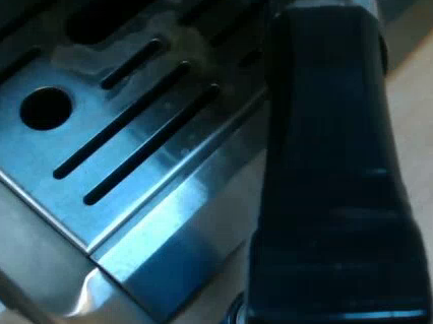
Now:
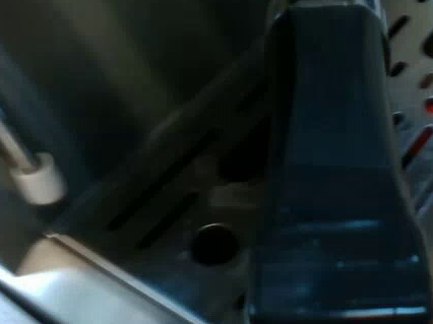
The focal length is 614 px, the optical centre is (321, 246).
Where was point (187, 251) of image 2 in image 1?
[17, 112]
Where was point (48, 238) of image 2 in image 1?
out of view
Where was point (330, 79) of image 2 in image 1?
moved
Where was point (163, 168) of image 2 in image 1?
[11, 17]
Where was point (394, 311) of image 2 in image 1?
moved
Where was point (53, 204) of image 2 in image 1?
out of view
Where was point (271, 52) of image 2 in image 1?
moved
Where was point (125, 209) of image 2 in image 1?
out of view
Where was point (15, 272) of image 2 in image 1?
out of view
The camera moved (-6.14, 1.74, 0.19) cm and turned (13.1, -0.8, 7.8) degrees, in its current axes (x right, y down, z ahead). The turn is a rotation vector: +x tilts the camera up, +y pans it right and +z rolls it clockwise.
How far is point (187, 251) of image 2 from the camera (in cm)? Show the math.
In image 1: (17, 112)
Lens distortion: small
Without the rotation = (17, 112) rotated by (-13.1, 0.8, -7.8) degrees = (27, 295)
Parallax in x = 27 - 187 = -160 px
Pixels from centre = 27 - 321 = -294 px
Depth = (focal length × move right - pixels from centre × move ahead) / parallax = (614 × (-6.14) - (-294) × 0.19) / (-160) = (-3769.96 - (-55.86)) / (-160) = -3714.1 / (-160) = 23.2 cm
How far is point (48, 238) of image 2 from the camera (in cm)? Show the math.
In image 1: out of view, so can't triangulate
Estimated depth ≈ 24.1 cm
